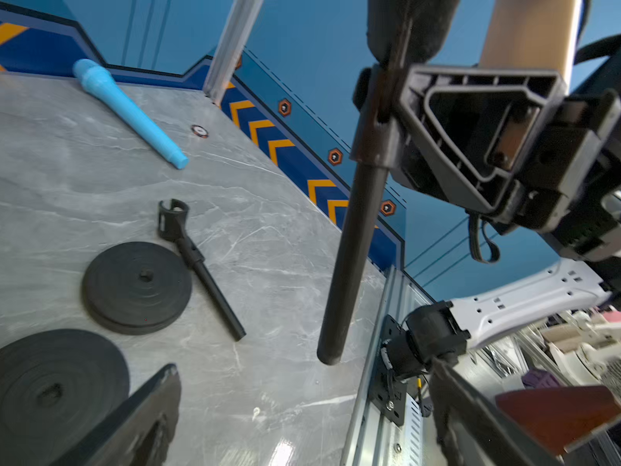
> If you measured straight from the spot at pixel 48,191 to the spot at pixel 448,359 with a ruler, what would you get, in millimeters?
~596 mm.
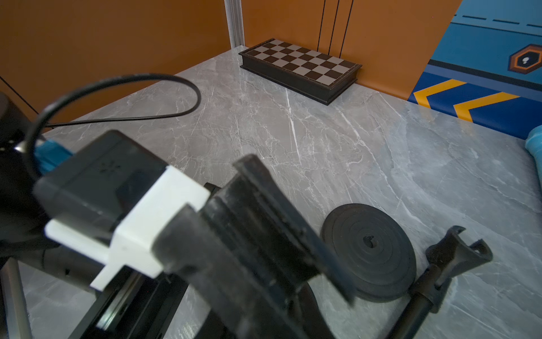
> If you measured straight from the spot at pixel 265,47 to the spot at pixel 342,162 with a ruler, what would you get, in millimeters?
~438 mm.
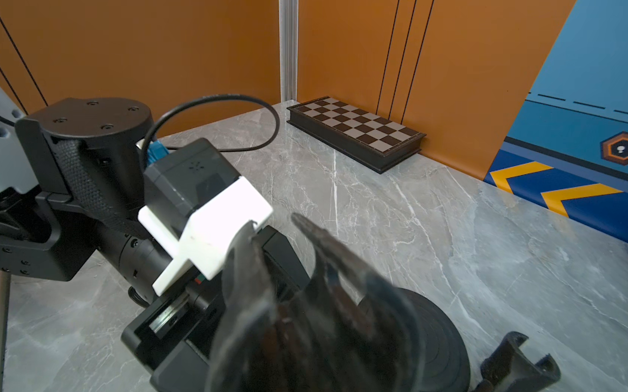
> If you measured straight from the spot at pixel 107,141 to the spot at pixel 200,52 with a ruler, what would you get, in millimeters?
~602 mm.
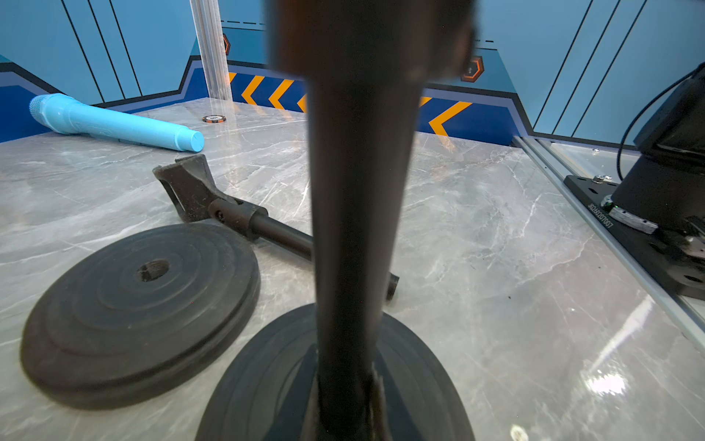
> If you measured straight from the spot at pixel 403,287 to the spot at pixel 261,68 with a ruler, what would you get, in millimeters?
~649 mm.
